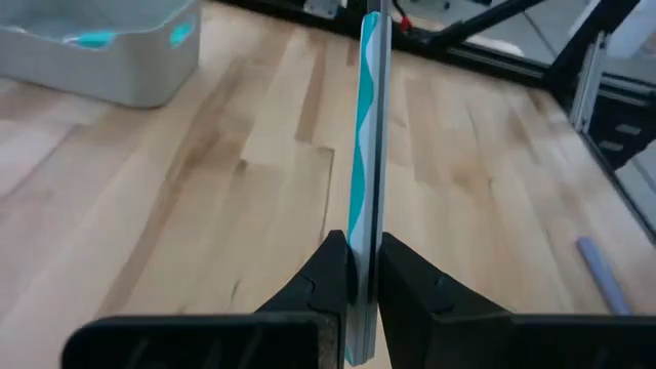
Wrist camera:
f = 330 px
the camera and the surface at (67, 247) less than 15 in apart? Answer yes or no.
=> yes
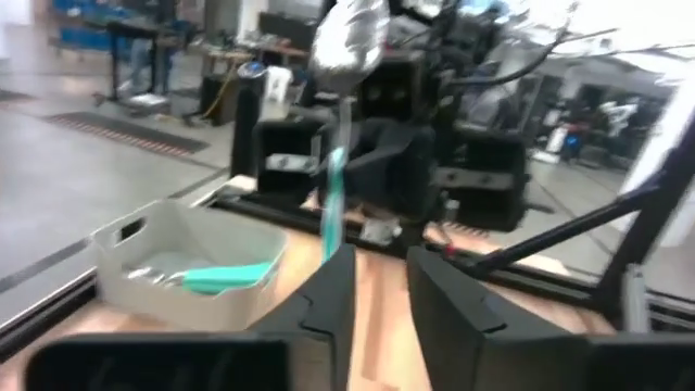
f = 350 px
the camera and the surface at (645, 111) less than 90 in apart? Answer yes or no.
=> no
